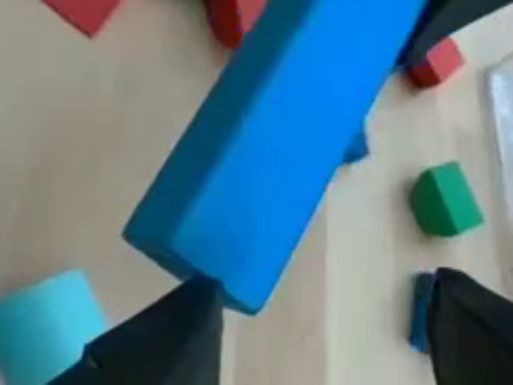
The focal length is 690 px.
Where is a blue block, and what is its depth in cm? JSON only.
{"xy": [232, 196], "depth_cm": 11.0}
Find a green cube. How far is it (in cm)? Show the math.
Position in the image: (448, 213)
Edge pixels: (429, 171), (457, 235)
Span in pixels = √((457 − 429)² + (235 − 171)²) = 70 px
Actual span ≈ 3.6 cm
Depth = focal length × actual span ÷ span in pixels = 690 × 3.6 ÷ 70 = 35.5 cm
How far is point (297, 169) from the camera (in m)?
0.117
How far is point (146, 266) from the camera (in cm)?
25.1
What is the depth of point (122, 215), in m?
0.253
